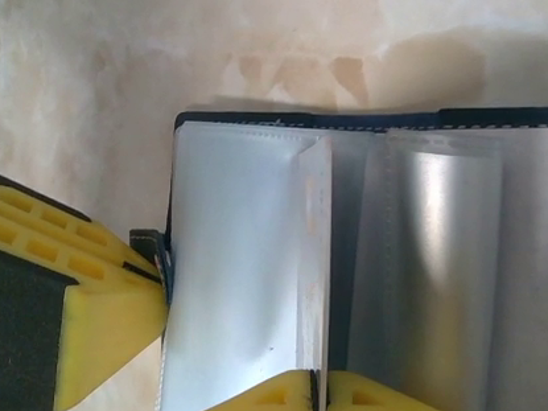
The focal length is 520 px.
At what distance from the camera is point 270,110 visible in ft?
0.47

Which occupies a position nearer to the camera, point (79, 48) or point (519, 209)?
point (519, 209)

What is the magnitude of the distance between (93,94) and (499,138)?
17.7 centimetres

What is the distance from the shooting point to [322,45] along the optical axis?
0.421 ft

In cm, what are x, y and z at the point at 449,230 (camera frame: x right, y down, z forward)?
(3.1, 0.4, 9.1)

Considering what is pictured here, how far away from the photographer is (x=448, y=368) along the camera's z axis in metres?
0.09

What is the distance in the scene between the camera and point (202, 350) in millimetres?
143

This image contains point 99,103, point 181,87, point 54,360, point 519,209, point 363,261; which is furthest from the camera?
point 99,103

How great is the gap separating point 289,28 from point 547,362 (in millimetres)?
99

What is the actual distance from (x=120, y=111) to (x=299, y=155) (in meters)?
0.11

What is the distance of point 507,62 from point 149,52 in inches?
5.18

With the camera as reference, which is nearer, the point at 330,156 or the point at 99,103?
the point at 330,156

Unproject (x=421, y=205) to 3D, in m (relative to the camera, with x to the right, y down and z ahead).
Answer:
(0.027, 0.000, 0.093)

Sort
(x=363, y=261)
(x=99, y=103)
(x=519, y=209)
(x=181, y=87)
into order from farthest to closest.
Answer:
1. (x=99, y=103)
2. (x=181, y=87)
3. (x=363, y=261)
4. (x=519, y=209)

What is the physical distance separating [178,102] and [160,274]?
0.189 ft

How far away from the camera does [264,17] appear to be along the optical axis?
0.473ft

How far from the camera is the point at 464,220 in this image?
9.0 centimetres

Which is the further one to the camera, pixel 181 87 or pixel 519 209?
pixel 181 87

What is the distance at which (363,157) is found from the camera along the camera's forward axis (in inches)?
4.41

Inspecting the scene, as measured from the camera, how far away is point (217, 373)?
13.9 cm

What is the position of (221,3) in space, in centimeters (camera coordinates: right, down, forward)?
(-1.6, -6.1, 15.9)

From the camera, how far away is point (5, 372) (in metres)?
0.13

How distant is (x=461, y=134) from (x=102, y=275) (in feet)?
0.33
